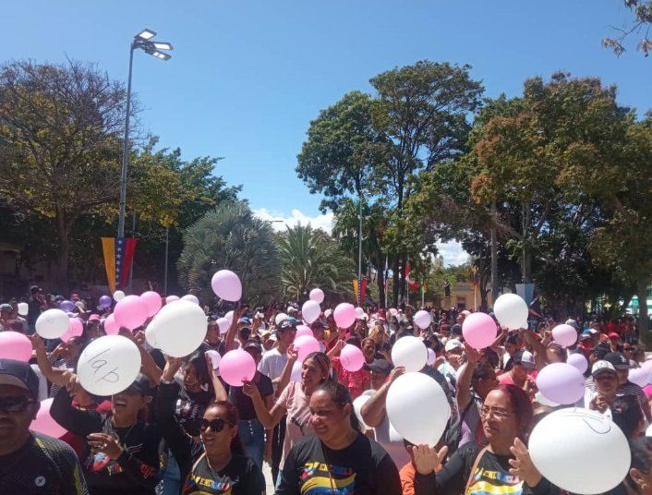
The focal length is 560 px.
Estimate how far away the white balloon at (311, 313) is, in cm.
830.5
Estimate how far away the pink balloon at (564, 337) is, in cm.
691.0
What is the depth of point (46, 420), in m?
3.15
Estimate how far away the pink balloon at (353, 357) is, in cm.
500.0
